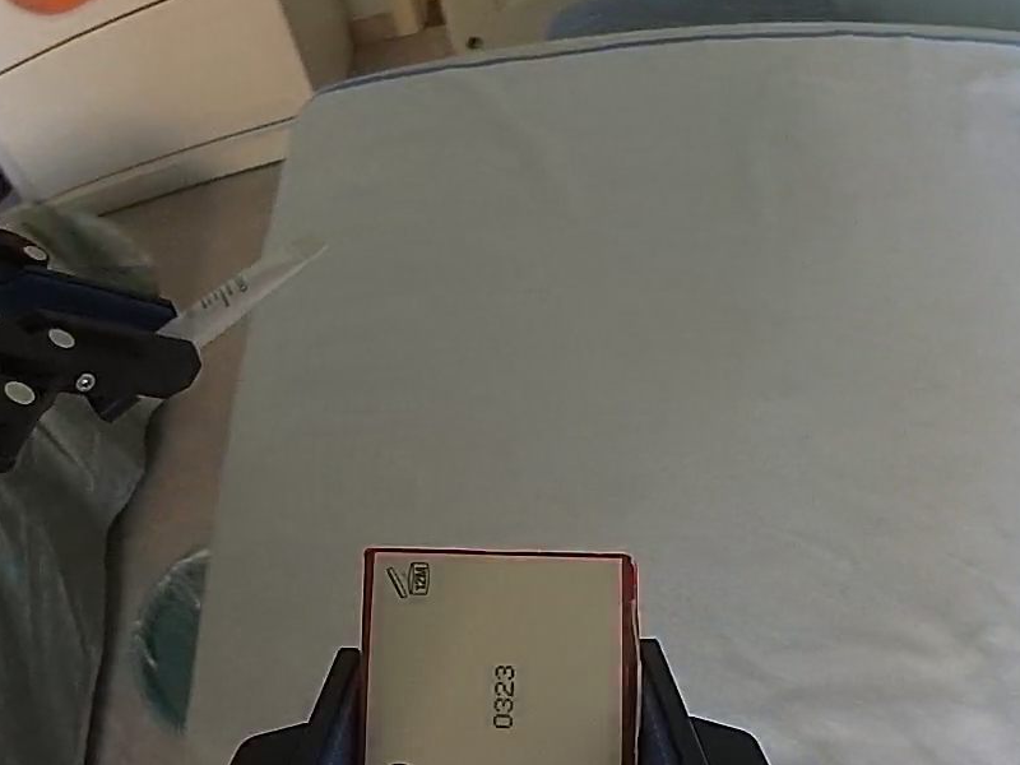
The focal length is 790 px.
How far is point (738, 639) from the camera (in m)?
0.221
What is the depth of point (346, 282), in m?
0.325
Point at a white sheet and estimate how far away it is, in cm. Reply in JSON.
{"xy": [1012, 477], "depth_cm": 22.9}
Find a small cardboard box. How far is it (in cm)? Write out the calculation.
Position in the image: (502, 678)
Edges: (364, 687), (637, 693)
Span in pixels = √((637 - 364)² + (693 - 687)²) = 273 px
Physical span ≈ 3.7 cm
Depth = focal length · physical span / span in pixels = 790 · 3.7 / 273 = 10.7 cm
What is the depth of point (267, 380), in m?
0.304
